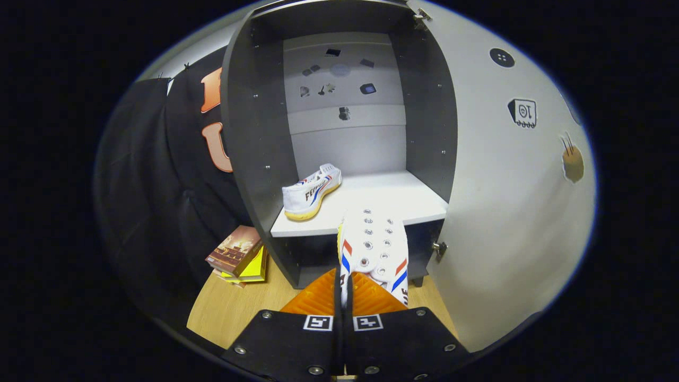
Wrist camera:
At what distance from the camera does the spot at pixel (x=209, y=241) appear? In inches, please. 27.6
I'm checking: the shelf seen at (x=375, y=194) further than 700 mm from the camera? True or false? False.
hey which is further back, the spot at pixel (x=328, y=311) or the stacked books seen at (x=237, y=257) stacked books seen at (x=237, y=257)
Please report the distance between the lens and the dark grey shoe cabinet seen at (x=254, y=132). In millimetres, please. 245
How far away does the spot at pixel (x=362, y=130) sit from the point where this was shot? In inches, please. 18.1
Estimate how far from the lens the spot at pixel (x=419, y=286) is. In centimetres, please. 40.9
